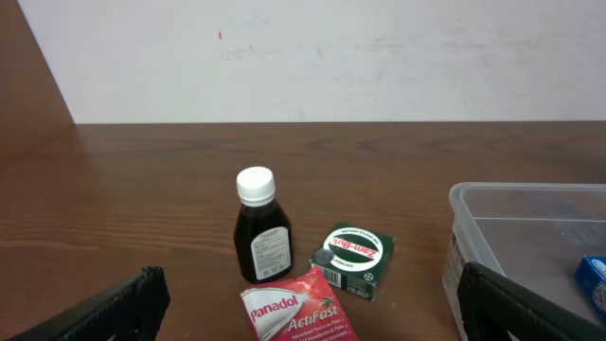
Question: Were this image turned on its side clockwise, would the blue packet at <590, 275> be shown below or above the bottle at <261, 233>?
A) below
B) above
Answer: A)

Question: If you cut the photo vertically between the blue packet at <590, 275> and the bottle at <261, 233>, would the bottle at <261, 233> be on the left-hand piece?
A) no
B) yes
Answer: B)

